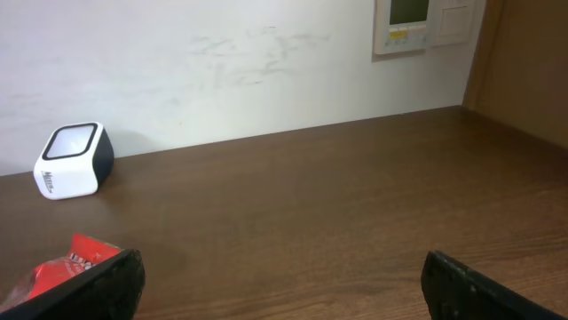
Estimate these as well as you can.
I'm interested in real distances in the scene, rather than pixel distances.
Query: How far is point <154, 212> from point <398, 17>? Reply in plain English.
Result: The distance is about 57.7 centimeters.
Query: ok so point <154, 212> and point <409, 246>, which one is further away from the camera in this shot
Reply in plain English.
Result: I think point <154, 212>.
Query: Estimate how far point <358, 66> lies from point <409, 246> in the physical scene. Reply in plain English.
Result: 41.6 centimeters
